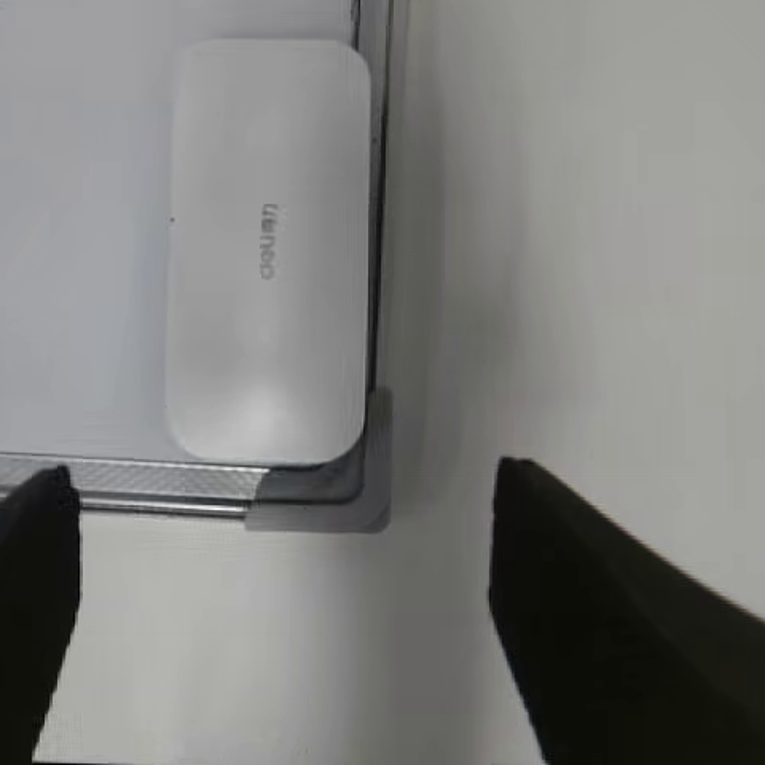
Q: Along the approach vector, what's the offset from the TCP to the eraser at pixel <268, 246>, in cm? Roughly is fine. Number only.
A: 13
